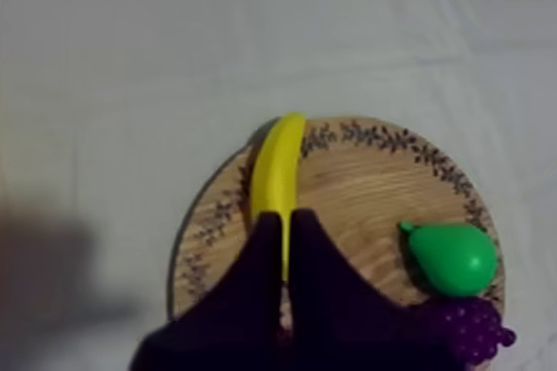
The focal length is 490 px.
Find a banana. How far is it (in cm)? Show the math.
Pixel: (272, 182)
Endpoints: (251, 191), (296, 196)
Span in pixels = sqrt((296 - 251)^2 + (196 - 191)^2) = 45 px
Physical span ≈ 3.7 cm
Depth = focal length * physical span / span in pixels = 490 * 3.7 / 45 = 40.3 cm
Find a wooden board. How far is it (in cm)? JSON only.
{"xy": [380, 179], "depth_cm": 45.4}
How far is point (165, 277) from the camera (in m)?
0.377
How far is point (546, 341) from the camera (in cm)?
45.3
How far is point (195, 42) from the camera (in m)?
0.451
